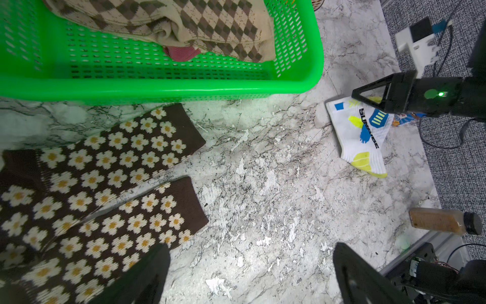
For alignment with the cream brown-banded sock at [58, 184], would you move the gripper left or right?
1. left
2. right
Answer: 1
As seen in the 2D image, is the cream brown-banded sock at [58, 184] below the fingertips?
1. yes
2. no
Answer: 2
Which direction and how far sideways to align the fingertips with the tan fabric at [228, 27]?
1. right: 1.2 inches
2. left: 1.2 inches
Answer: 2
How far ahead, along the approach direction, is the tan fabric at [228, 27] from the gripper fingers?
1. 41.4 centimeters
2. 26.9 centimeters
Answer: 2
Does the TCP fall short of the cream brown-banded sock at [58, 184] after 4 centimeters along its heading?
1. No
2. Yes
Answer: 2
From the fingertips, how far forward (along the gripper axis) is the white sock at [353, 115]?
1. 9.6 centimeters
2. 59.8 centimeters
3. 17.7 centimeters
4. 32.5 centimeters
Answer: 4
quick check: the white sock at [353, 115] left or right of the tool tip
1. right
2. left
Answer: 1
